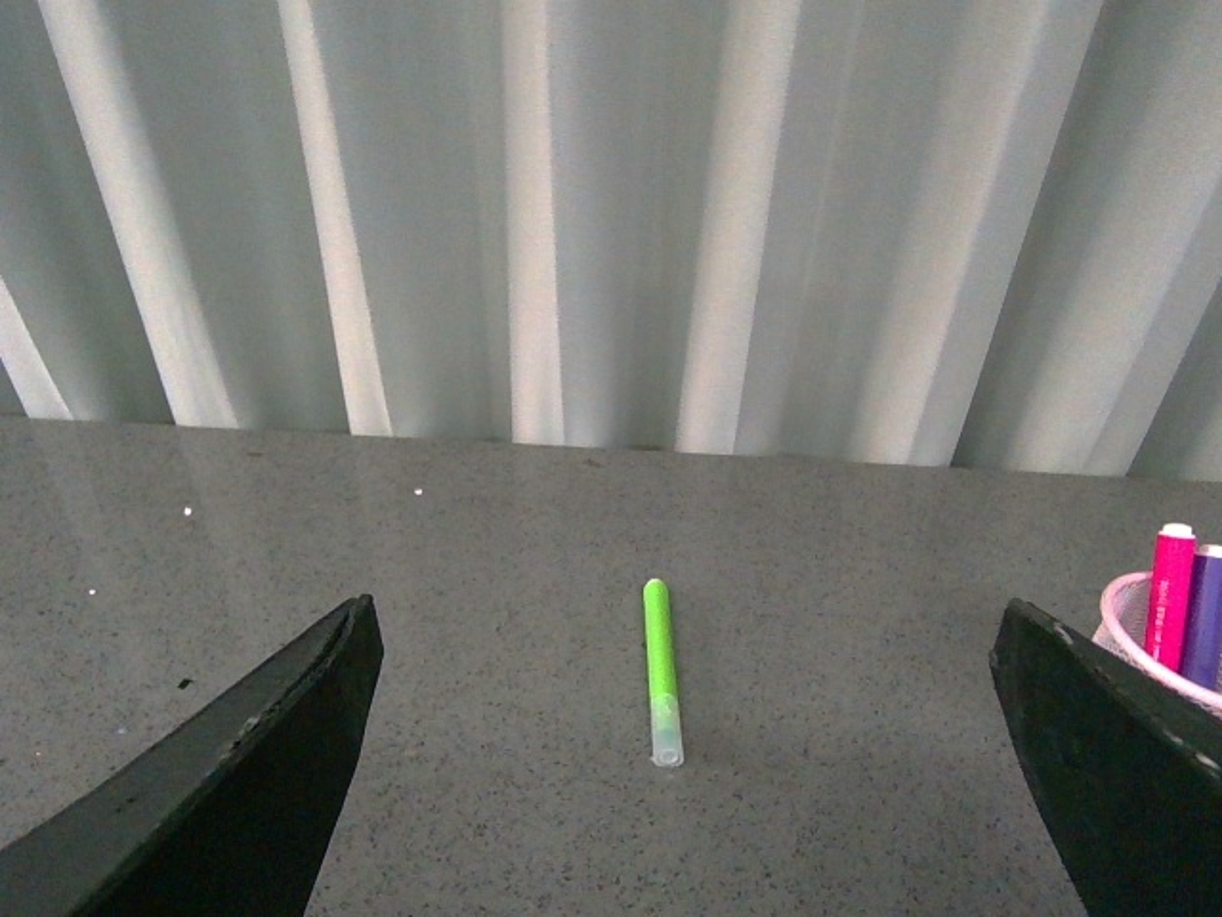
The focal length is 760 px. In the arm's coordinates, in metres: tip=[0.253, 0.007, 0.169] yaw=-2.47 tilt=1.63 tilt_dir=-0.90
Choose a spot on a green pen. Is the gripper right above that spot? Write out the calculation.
Green pen: at (661, 669)
Where the gripper would land: below the image
Offset right in the image ≈ 0.027 m
Offset up in the image ≈ 0.259 m
Image right, in the arm's axes = (cos(yaw), sin(yaw)) = (cos(-2.47), sin(-2.47)) = (-0.783, -0.622)
Image up, in the arm's axes = (-sin(yaw), cos(yaw)) = (0.622, -0.783)
Move = offset right * image right + offset up * image up = 0.027 * (-0.783, -0.622) + 0.259 * (0.622, -0.783) = (0.140, -0.220) m
Target = tip + move = (0.253, 0.007) + (0.140, -0.220) = (0.393, -0.213) m
Length of the move = sqrt(0.140^2 + (-0.220)^2) = 0.261 m
Lined up (within 0.02 m)? 0.261 >= 0.02, so no
